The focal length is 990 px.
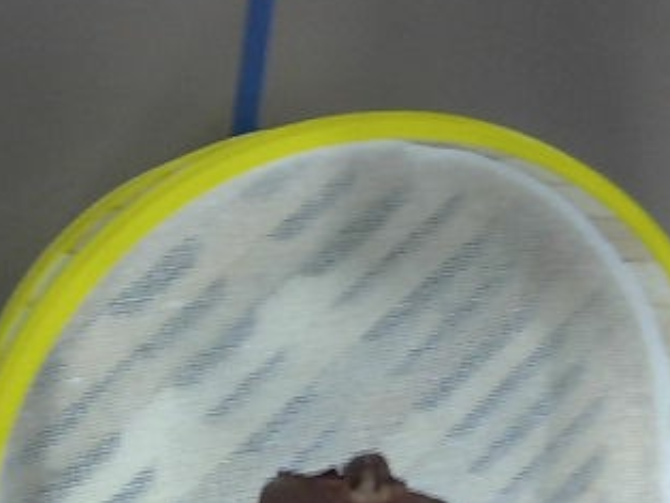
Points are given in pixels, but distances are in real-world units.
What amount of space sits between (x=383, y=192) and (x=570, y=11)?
0.170 m

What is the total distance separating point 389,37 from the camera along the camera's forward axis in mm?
381

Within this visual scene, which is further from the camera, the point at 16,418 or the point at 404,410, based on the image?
the point at 404,410

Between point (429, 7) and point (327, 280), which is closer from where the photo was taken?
point (327, 280)

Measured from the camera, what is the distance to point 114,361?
0.860 ft

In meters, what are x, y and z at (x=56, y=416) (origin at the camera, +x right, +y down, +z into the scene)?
(-0.074, 0.044, 0.256)

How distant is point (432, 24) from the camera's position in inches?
15.26

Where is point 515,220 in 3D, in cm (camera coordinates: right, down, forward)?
(5.3, -0.9, 29.5)

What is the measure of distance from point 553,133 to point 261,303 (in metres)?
0.182

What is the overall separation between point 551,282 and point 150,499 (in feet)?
0.445

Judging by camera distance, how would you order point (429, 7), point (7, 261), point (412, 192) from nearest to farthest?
point (412, 192)
point (7, 261)
point (429, 7)

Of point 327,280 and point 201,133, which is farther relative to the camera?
point 201,133

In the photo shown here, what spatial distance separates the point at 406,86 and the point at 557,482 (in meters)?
0.160

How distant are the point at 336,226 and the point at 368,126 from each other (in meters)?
0.035

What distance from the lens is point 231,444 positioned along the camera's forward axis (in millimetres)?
279

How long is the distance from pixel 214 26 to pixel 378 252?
4.66 inches

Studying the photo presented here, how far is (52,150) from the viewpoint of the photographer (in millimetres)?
337

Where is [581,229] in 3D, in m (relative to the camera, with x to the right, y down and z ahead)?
(0.072, -0.006, 0.295)

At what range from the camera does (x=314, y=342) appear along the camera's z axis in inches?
11.33

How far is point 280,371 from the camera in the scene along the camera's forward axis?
284 millimetres

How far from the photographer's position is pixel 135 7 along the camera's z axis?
34.6 centimetres

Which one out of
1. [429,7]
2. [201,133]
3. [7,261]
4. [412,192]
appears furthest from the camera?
[429,7]

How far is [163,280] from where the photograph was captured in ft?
0.867
